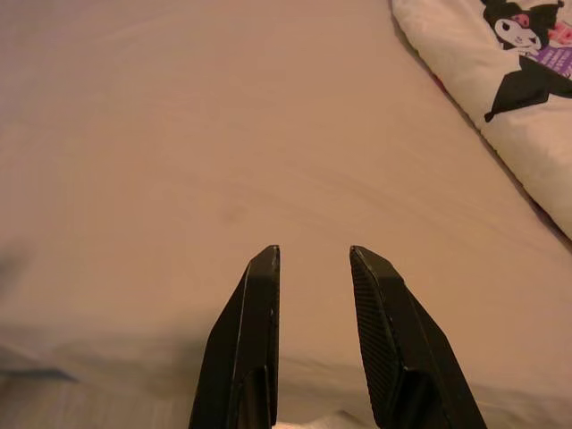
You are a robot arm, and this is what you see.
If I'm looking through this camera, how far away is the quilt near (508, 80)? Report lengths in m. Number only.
0.587
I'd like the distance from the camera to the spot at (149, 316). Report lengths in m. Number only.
0.394
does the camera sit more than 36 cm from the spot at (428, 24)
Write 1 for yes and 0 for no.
1
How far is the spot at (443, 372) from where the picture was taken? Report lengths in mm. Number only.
66
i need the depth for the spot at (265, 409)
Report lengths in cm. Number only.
7.1
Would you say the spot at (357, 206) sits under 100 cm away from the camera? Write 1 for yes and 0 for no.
1
